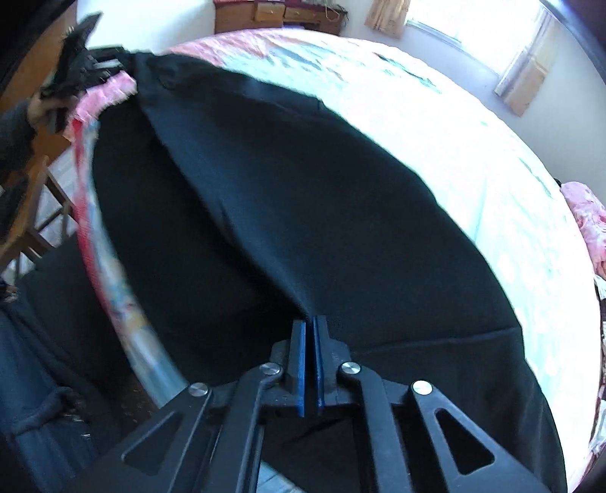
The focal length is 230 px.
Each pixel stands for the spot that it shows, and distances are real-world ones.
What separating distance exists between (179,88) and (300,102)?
0.133 m

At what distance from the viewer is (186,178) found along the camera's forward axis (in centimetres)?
13.2

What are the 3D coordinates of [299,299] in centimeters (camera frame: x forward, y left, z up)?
(12.3, 0.3, -2.1)

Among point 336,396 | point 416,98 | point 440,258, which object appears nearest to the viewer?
point 336,396

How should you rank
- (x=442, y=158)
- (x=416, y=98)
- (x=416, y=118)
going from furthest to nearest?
(x=416, y=98), (x=416, y=118), (x=442, y=158)

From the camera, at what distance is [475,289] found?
144 millimetres

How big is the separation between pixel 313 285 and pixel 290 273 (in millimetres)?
15

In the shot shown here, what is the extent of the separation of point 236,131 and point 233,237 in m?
0.094

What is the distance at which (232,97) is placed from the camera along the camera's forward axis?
6.53 inches

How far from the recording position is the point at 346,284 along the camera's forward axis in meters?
0.134

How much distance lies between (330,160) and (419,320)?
0.125m

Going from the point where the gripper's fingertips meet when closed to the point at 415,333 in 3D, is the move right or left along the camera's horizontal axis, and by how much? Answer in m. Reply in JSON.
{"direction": "right", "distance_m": 0.069}

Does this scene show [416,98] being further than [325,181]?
Yes

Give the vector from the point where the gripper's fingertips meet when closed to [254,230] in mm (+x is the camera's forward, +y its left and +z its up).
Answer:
(2, 30, 53)

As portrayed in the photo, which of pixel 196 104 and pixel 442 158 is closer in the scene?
pixel 196 104

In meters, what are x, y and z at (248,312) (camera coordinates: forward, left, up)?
(0.121, 0.031, -0.028)

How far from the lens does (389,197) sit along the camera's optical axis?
0.156 m

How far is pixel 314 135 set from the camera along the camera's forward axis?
161 mm

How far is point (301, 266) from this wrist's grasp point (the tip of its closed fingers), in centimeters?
3.3

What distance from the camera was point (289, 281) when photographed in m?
0.126

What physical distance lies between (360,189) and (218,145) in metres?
0.109

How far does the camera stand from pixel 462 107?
0.446 metres

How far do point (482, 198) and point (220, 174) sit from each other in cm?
28.6

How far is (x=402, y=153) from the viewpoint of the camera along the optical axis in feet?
0.697

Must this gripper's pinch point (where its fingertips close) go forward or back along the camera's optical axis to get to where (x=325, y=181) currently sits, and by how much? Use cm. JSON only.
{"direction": "forward", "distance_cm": 2.3}

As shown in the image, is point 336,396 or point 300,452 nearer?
point 336,396

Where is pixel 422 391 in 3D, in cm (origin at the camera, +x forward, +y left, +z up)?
(6.0, -3.8, -4.3)
